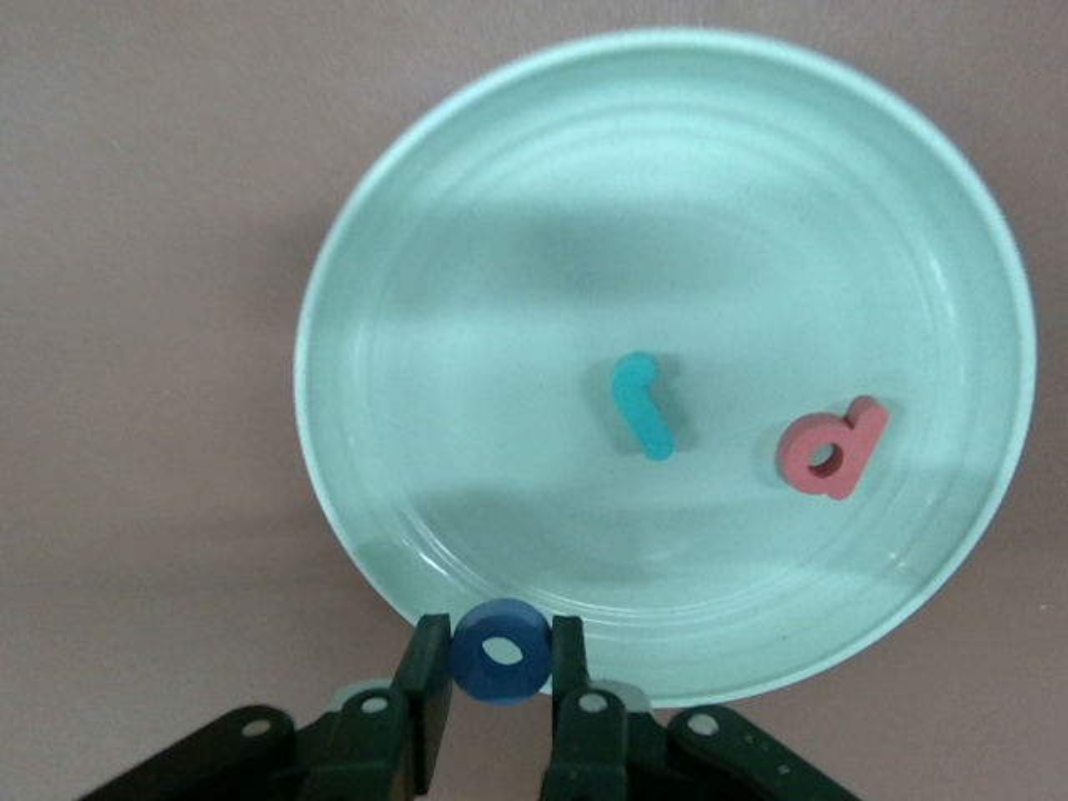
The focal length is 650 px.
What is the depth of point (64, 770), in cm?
28.6
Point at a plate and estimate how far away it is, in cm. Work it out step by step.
Pixel: (718, 204)
Edges: (326, 238), (1011, 473)
Size in the image = sqrt((1011 - 326)^2 + (473 - 238)^2) = 724 px
Physical size ≈ 18.9 cm
Distance = focal length * physical size / size in the image = 650 * 18.9 / 724 = 17.0 cm
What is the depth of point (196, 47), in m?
0.172
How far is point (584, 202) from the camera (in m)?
0.173
